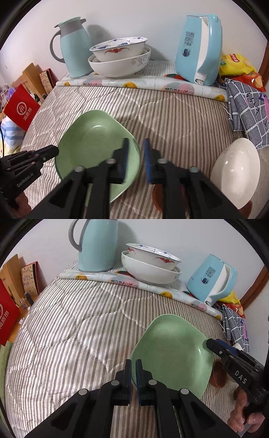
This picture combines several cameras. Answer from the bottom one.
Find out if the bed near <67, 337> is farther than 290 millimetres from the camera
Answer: No
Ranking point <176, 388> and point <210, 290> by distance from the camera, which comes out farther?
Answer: Point <210, 290> is more distant.
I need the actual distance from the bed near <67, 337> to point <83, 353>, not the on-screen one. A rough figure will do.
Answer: I'd say 47 millimetres.
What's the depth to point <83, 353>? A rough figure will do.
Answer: Its depth is about 157 millimetres.
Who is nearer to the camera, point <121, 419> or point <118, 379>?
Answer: Should be point <118, 379>.
